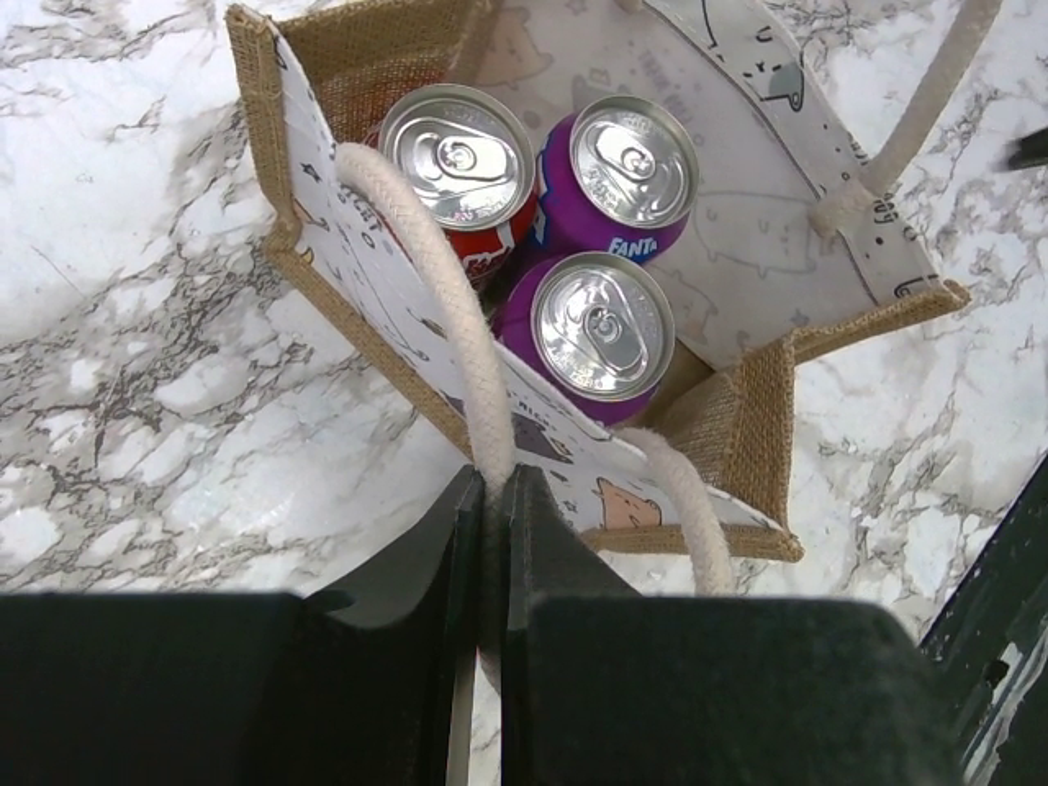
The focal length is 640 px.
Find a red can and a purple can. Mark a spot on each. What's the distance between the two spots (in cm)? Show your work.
Red can: pixel (456, 143), depth ≈ 21.7 cm
Purple can: pixel (587, 318), depth ≈ 22.1 cm
Offset in the image plane ≈ 7.4 cm
Depth offset = 22.1 − 21.7 = 0.4 cm
Total distance = √(offset in the image plane² + depth offset²) = √(7.4² + 0.4²) = 7.4 cm
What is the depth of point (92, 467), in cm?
27.0
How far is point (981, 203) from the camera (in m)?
0.46
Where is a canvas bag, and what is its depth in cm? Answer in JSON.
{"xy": [762, 295], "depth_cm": 28.7}
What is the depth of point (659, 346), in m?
0.23
